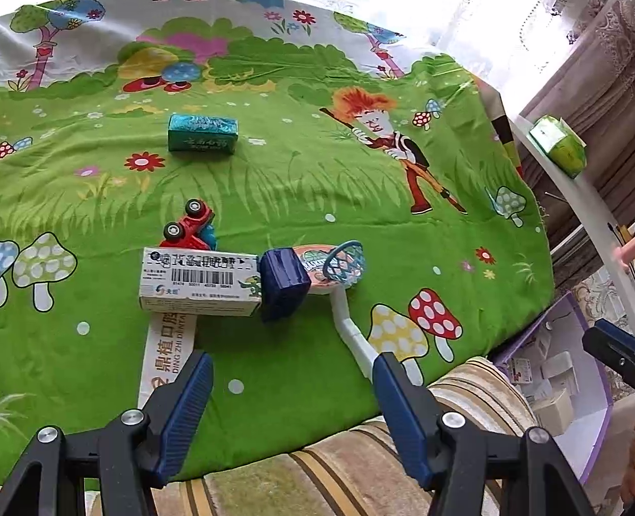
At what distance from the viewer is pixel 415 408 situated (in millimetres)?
82

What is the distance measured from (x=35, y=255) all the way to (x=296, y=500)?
246mm

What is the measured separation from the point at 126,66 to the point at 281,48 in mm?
250

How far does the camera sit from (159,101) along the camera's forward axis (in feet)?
1.084

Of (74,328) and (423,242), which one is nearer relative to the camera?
(74,328)

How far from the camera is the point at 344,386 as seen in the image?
0.209 metres

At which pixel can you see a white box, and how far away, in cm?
(200, 281), 17.4 cm

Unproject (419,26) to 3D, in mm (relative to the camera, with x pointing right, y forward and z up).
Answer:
(244, 550, 530)

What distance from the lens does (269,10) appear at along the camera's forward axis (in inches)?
16.78

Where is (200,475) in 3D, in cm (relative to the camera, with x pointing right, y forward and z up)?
(-6.7, 14.4, -12.9)

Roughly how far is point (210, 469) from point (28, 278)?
0.187 metres

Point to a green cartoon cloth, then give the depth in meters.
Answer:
(297, 186), 0.305 meters

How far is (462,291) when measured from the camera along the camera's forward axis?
307 mm

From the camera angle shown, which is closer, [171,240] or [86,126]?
[171,240]

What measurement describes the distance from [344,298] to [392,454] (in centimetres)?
11.8

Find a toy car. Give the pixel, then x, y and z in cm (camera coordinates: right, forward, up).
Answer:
(190, 225), at (-8.7, 20.3, 2.3)

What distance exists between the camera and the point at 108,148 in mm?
259

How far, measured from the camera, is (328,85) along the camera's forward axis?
0.453 metres

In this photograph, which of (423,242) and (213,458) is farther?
(423,242)

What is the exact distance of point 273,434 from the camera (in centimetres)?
17.4
